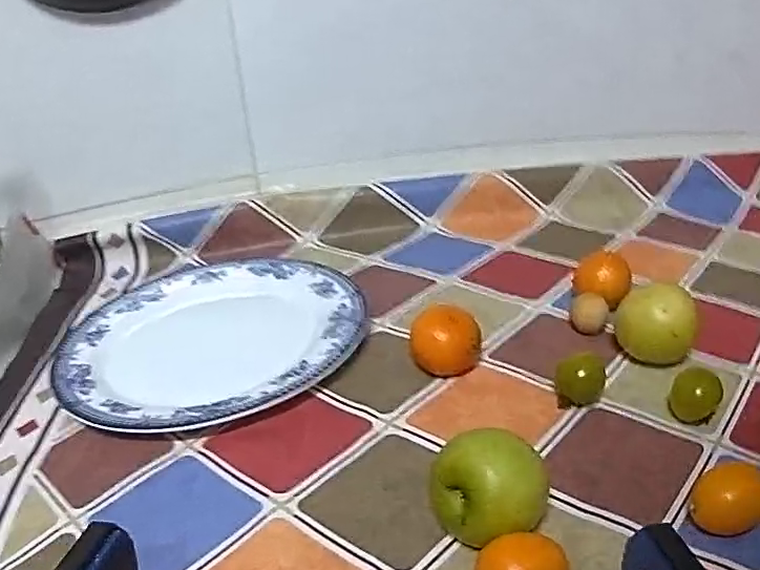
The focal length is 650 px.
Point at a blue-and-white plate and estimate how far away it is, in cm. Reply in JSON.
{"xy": [226, 341], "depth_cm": 42.7}
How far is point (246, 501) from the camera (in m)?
0.298
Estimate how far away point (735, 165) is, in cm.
56.7
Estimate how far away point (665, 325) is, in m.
0.336
